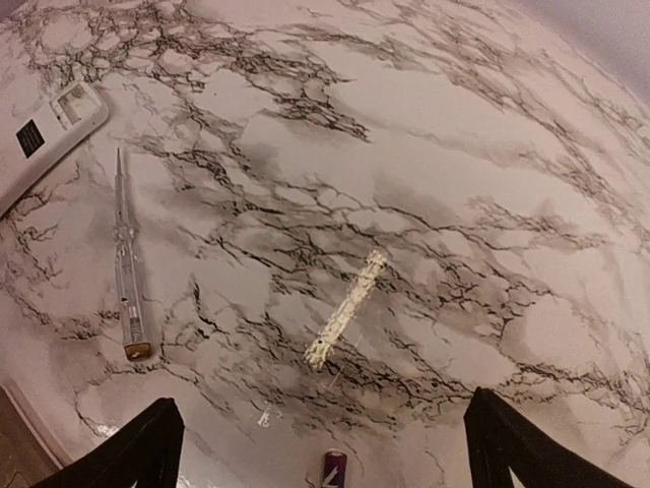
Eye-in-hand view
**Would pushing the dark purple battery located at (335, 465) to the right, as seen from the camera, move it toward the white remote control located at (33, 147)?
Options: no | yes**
no

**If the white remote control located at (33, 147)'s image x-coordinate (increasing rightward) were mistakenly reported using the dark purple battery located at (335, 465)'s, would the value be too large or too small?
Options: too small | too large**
too large

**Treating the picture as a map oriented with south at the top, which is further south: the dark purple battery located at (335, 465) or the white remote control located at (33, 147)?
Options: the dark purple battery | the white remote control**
the white remote control

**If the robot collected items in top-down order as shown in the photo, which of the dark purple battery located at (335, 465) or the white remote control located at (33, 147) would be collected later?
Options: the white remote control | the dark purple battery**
the dark purple battery

